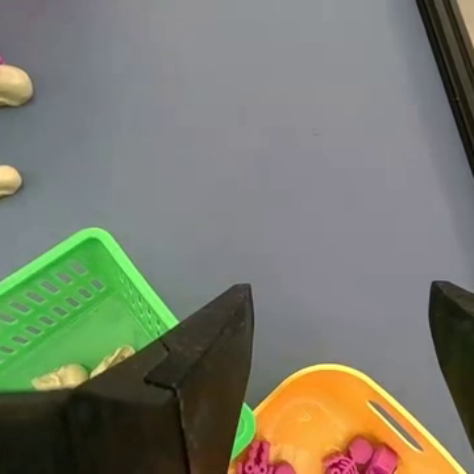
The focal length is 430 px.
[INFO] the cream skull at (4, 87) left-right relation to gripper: Left
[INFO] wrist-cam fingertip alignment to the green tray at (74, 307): Left by 0.12 meters, then down by 0.05 meters
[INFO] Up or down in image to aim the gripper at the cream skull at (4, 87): Up
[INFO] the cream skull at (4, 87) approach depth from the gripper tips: 0.16 meters
